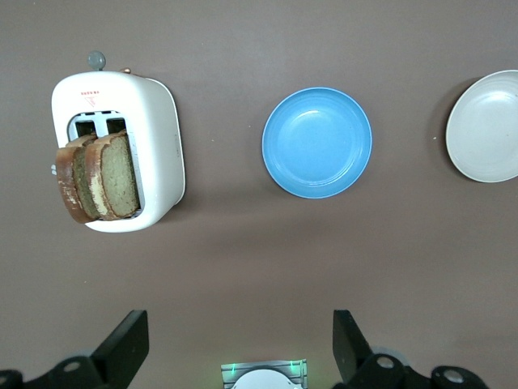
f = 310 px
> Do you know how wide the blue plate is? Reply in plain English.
For the blue plate, the width is 8 inches.
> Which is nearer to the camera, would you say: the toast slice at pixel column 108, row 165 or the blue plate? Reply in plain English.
Checking the toast slice at pixel column 108, row 165 against the blue plate, the one with less depth is the toast slice.
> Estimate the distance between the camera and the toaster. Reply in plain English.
Along the camera's viewing axis, the toaster is 16 inches out.
